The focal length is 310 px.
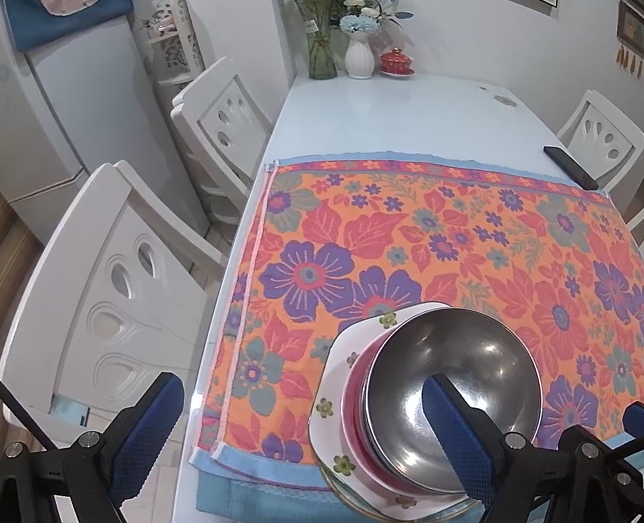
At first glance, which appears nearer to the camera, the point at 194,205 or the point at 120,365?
the point at 120,365

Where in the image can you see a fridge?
(31, 123)

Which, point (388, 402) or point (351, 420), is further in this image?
point (351, 420)

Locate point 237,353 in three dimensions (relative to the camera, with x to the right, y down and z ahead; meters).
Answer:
(-0.090, 0.097, 0.305)

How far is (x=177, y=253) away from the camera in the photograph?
0.470 m

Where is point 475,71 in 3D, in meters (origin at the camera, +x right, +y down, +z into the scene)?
(0.559, -0.696, 0.844)

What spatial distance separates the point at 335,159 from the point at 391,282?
271 millimetres

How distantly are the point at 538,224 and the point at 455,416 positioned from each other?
1.516ft

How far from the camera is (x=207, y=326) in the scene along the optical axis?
17.98 inches

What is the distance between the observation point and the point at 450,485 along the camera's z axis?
12.4cm

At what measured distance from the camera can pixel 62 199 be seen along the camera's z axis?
67.9cm

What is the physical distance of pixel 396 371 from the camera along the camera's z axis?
0.170 metres

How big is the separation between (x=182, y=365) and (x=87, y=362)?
0.155 m

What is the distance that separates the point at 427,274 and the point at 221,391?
271 millimetres

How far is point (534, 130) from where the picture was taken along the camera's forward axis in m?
0.642

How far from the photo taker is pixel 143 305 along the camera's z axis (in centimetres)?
35.0

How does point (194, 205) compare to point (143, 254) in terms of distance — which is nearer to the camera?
point (143, 254)

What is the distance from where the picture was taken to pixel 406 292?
0.342 m
